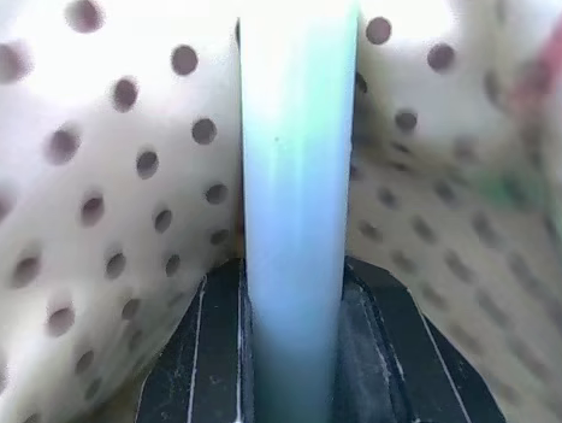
(1) Please report the distance between the lens and the pale green marker at [296, 182].
Solution: 6.8 centimeters
(2) Please estimate how far pixel [88, 123] lies from the pale green marker at [296, 182].
Solution: 3.0 centimeters
(3) What's the camera depth reading for pixel [160, 34]?
Solution: 6.7 centimeters
(4) Depth estimate for pixel [37, 129], please.
Solution: 5.8 centimeters
(5) What is the distance between the camera and pixel [167, 177]?
Solution: 7.5 centimeters
(6) How far apart, point to point, are pixel [37, 129] and pixel [160, 34]?
Solution: 2.2 centimeters
(7) What is the Euclidean distance between pixel [466, 101] and pixel [289, 288]?
Solution: 3.9 centimeters
